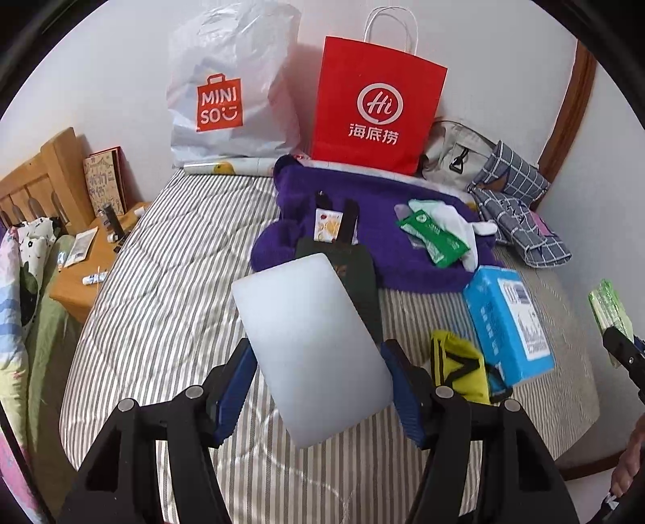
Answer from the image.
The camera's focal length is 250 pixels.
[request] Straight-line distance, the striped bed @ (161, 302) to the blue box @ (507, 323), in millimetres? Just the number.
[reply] 400
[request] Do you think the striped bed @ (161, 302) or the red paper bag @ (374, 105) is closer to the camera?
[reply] striped bed
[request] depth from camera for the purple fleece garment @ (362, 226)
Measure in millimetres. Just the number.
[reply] 357
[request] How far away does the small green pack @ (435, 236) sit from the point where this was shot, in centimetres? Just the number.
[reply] 32.2
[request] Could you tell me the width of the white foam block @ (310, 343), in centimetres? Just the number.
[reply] 4.9
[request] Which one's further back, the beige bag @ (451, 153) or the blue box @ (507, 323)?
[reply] beige bag
